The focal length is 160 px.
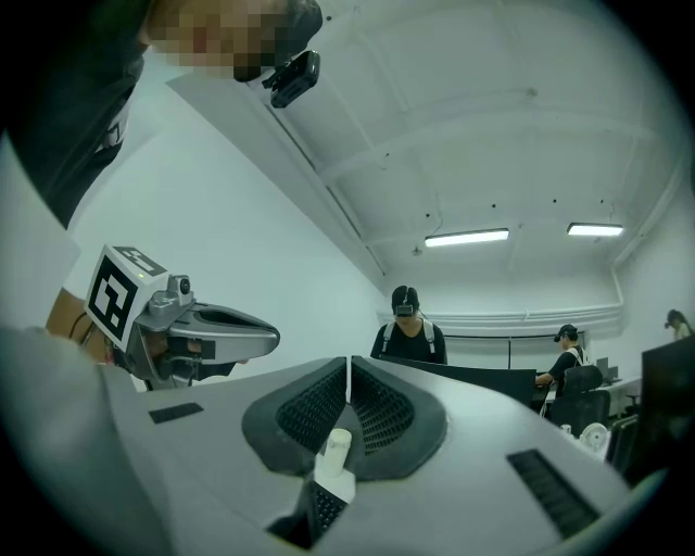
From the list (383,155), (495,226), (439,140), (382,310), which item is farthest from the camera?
(382,310)

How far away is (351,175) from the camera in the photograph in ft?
7.682

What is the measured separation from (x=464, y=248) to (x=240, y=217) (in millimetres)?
3538

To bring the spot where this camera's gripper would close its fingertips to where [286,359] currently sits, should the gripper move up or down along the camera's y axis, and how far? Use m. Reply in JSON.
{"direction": "down", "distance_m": 0.728}

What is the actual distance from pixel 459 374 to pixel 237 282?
143.2 centimetres

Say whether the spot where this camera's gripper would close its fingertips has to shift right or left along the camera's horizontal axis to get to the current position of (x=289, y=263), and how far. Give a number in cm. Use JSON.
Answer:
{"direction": "left", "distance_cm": 60.3}

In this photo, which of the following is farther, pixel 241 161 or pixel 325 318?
pixel 325 318

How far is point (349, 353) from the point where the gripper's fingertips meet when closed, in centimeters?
243.8

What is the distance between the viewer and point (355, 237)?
10.014ft

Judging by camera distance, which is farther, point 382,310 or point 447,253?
point 382,310

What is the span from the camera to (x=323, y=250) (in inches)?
80.46

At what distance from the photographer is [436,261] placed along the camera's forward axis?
3398mm

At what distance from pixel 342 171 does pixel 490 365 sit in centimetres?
431.3

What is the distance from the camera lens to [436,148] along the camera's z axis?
1635mm

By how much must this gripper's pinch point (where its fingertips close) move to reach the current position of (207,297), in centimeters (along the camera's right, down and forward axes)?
(-95.6, 8.6, 78.7)

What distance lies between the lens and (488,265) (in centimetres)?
281.5

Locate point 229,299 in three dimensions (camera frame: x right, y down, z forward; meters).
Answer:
(-0.883, 0.166, 1.029)

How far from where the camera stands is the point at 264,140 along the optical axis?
1.574 m

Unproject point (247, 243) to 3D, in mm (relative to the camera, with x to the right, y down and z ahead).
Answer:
(-845, -266, 1190)

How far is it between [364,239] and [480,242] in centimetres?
226.6

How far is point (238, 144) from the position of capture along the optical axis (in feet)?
4.377

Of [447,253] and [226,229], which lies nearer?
[226,229]

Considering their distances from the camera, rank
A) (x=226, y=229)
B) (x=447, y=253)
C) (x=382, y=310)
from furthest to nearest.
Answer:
(x=382, y=310)
(x=447, y=253)
(x=226, y=229)

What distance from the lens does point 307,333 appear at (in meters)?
1.664

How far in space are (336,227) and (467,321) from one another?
2.924 metres

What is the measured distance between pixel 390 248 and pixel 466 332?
240.8 centimetres

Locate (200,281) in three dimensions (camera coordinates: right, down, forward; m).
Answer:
(-0.999, 0.036, 0.861)
